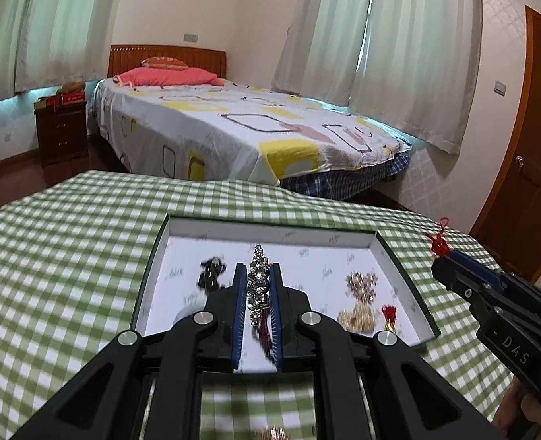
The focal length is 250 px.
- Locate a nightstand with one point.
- (61, 133)
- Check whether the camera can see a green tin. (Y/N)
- N
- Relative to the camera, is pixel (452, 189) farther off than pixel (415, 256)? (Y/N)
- Y
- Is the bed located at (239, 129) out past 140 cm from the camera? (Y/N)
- N
